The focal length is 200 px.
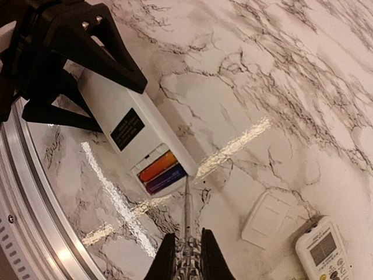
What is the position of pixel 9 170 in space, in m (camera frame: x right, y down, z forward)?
(-0.207, 0.038, 0.177)

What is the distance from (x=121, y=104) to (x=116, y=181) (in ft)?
0.240

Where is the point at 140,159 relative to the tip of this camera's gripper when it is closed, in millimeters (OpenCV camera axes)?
(-35, -35, 59)

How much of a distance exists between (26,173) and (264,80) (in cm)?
28.2

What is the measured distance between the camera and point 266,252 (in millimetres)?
161

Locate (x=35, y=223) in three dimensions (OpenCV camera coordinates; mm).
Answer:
(-160, 92, 165)

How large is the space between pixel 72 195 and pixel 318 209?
25.1cm

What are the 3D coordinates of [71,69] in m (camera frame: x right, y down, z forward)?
(-0.128, -0.080, 0.201)

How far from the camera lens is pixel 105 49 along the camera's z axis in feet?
0.451

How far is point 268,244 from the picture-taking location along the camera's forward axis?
0.161 meters

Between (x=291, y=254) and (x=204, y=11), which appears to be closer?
(x=291, y=254)

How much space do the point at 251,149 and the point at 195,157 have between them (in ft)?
0.177

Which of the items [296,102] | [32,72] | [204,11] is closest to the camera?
[32,72]

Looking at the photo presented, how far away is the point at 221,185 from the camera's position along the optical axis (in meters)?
0.175

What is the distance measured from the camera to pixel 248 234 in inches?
6.42

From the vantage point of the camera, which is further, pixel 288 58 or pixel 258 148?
pixel 288 58

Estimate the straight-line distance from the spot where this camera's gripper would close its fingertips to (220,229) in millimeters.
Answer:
85

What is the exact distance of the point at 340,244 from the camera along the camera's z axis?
13.8cm

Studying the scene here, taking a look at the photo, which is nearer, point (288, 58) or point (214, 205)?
point (214, 205)

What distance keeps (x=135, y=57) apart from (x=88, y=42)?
0.342ft

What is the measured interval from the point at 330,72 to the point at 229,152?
177 millimetres

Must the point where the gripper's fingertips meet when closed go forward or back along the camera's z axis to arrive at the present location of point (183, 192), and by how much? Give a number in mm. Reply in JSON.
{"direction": "forward", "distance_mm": 79}

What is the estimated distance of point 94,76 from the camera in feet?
0.499

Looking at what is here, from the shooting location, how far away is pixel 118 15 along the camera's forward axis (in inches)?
8.54

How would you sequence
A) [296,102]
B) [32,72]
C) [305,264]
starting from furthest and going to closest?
[296,102] → [305,264] → [32,72]

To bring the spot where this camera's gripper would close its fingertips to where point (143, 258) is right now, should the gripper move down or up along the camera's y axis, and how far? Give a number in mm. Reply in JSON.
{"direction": "down", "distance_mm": 59}

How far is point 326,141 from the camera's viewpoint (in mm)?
182
